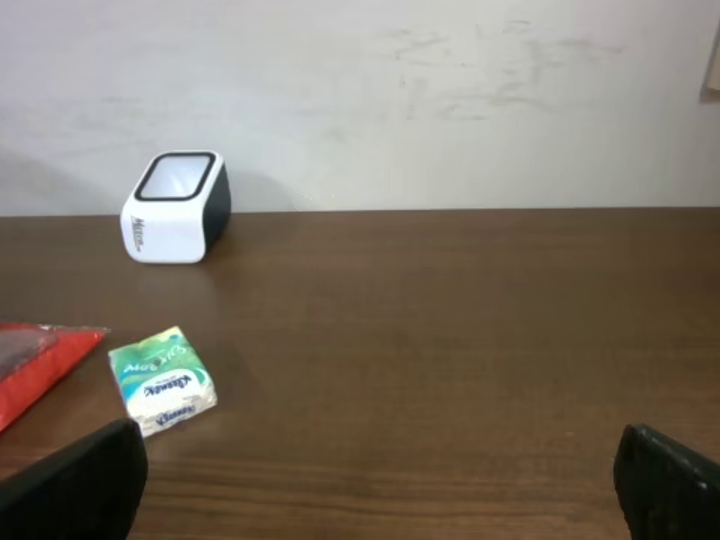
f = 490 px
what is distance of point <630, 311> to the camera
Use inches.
~16.2 inches
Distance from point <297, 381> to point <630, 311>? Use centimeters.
~28.8 centimeters
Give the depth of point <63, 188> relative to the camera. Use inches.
~25.9 inches
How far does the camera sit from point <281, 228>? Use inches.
~23.5 inches
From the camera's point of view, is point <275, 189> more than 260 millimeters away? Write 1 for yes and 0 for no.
1
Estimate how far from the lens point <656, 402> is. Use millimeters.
~319 millimeters
